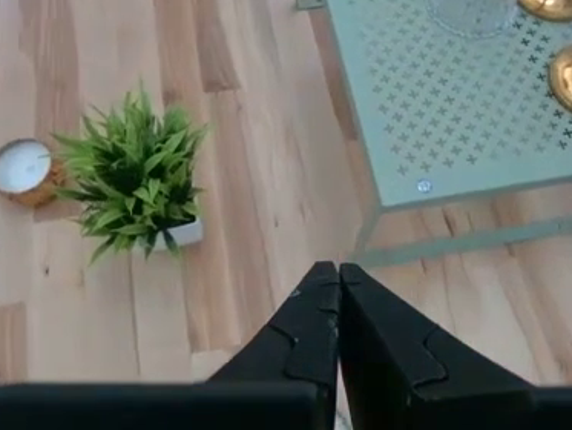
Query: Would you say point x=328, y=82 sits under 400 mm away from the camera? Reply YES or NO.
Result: NO
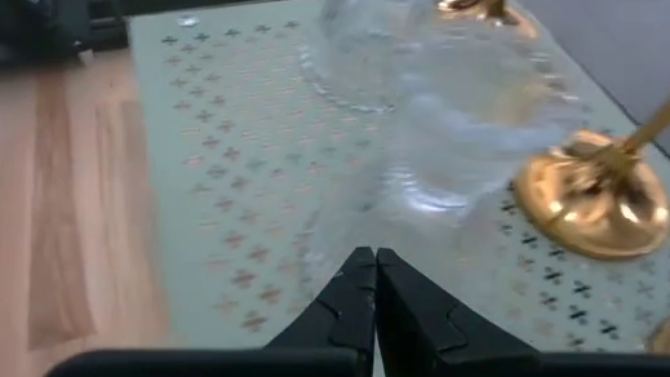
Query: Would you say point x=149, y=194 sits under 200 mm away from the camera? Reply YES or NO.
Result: NO
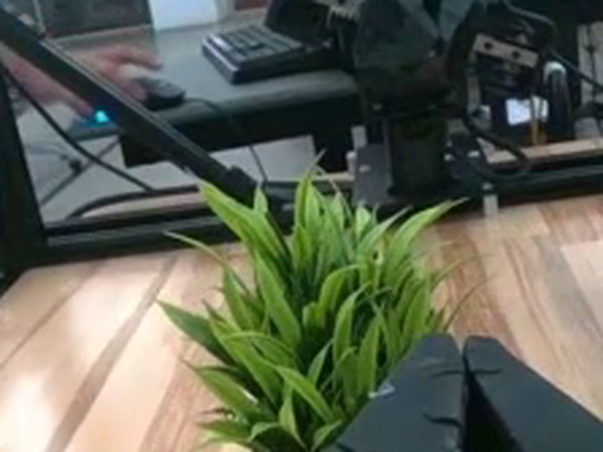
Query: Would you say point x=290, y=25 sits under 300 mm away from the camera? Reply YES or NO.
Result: NO
